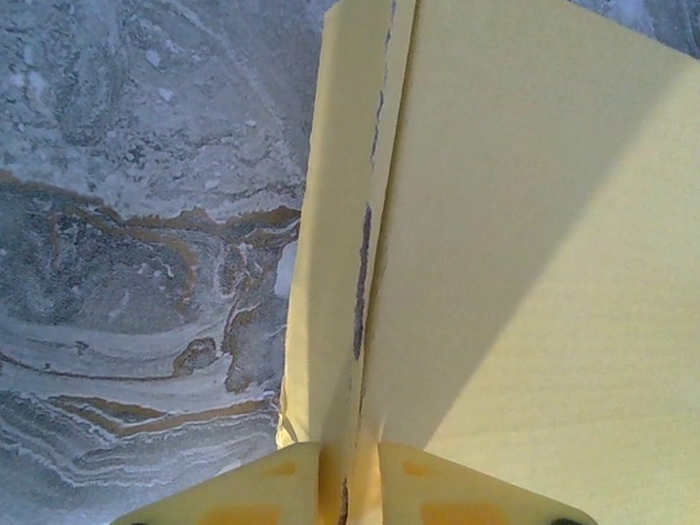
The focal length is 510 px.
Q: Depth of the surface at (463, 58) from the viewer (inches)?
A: 3.5 in
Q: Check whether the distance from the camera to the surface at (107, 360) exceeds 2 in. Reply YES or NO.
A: YES
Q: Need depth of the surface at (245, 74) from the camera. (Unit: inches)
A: 4.2 in
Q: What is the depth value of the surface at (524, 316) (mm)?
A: 103 mm
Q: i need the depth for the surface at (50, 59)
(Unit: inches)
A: 3.5 in
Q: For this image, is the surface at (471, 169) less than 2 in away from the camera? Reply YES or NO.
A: NO
